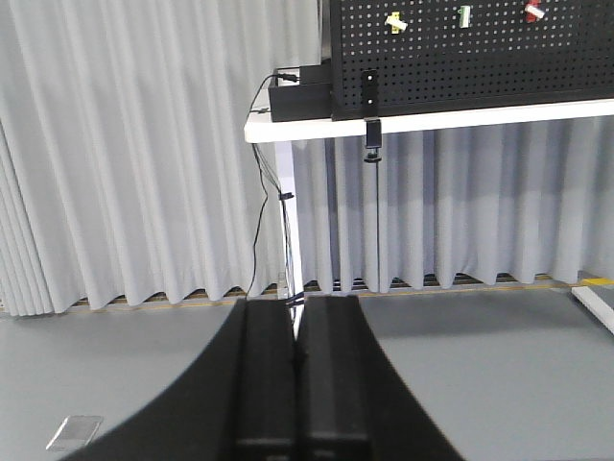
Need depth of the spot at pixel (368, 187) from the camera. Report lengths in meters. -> About 1.72 m from the camera.
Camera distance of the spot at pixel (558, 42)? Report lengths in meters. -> Depth: 0.91 m.
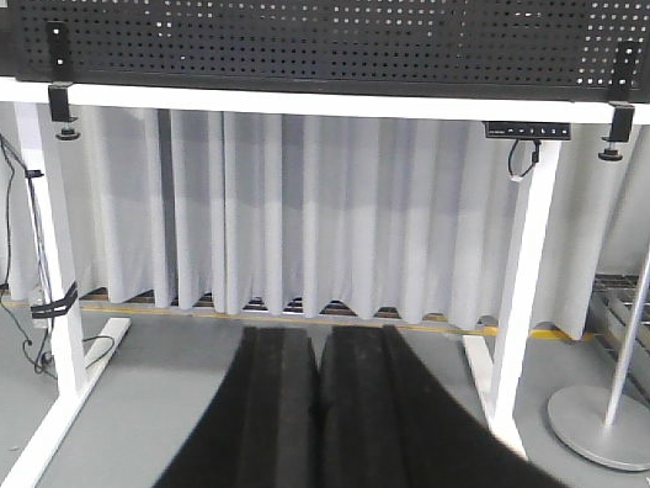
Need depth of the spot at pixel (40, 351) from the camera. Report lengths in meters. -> About 1.67 m from the camera.
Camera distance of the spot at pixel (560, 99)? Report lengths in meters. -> Depth: 0.95 m.
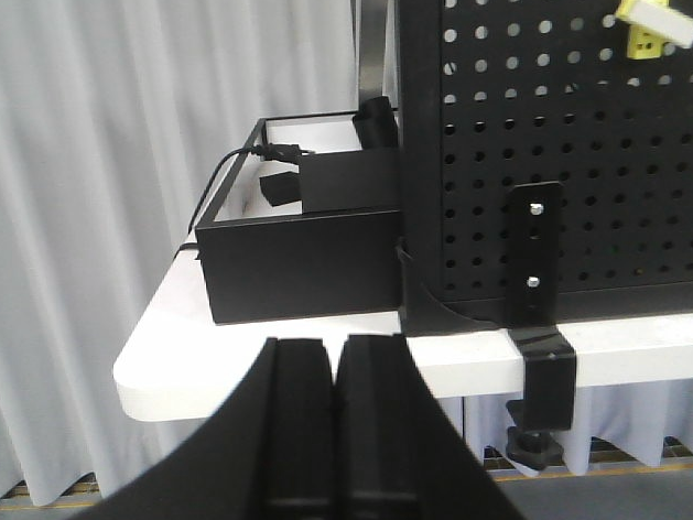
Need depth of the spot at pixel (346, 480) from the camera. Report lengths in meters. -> About 0.07 m from the camera.
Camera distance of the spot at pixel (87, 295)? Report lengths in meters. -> Depth: 1.14 m.
